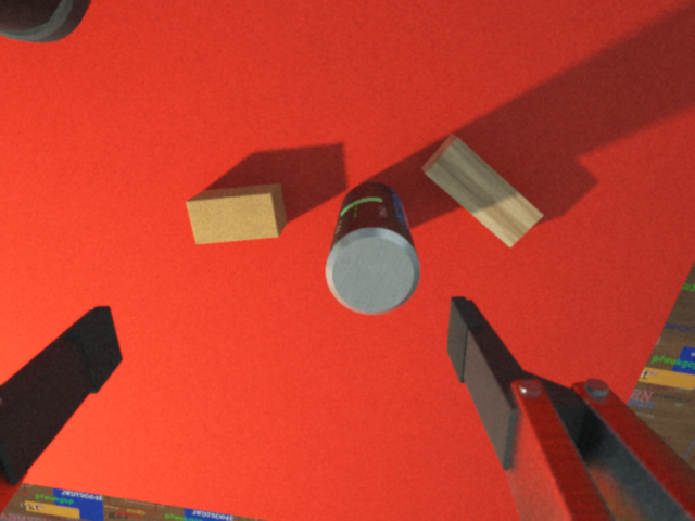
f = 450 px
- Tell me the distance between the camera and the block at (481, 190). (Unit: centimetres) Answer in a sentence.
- The depth is 33.6 centimeters.
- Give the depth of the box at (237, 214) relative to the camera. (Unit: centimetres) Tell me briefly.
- Roughly 34.0 centimeters from the viewpoint.
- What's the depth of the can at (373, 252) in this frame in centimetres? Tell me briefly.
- Approximately 24.2 centimeters.
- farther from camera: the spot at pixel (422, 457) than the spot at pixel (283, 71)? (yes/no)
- yes
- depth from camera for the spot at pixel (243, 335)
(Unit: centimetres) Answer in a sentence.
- That's 42.1 centimeters.
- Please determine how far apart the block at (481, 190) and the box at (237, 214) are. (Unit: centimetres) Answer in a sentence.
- My estimate is 18.5 centimeters.
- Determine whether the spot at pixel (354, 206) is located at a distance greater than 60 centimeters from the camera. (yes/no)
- no
